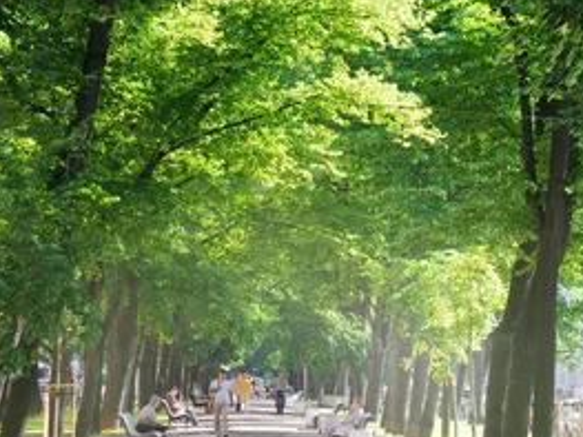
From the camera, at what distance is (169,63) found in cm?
3248

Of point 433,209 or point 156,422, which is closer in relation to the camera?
point 433,209

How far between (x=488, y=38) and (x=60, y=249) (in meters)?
9.85

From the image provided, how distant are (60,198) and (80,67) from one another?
16.0ft

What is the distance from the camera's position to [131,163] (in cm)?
3146

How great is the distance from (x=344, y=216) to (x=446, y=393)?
6241 mm

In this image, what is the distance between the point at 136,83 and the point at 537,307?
7.92m

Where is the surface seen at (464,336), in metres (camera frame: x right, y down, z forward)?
(3.96, 2.70, 43.27)

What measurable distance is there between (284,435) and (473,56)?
87.4ft

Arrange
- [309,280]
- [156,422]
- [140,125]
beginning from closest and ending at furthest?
[140,125]
[156,422]
[309,280]

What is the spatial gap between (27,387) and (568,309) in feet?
78.5

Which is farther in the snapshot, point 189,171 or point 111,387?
point 111,387

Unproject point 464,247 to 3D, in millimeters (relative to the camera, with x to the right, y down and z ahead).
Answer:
(3777, 631, 41264)

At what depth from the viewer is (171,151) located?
32349 mm

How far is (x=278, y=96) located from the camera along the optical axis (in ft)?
111

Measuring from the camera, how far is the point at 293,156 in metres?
36.3

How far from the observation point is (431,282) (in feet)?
134

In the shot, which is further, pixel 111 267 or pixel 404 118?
pixel 111 267

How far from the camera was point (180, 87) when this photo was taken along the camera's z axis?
31986 mm

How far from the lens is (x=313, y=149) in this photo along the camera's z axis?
3557cm

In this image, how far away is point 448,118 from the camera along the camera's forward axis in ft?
108

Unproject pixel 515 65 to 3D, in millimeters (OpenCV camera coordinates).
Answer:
(3125, -2138, 26413)

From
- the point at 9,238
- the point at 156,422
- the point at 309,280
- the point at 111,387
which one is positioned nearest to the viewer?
the point at 9,238
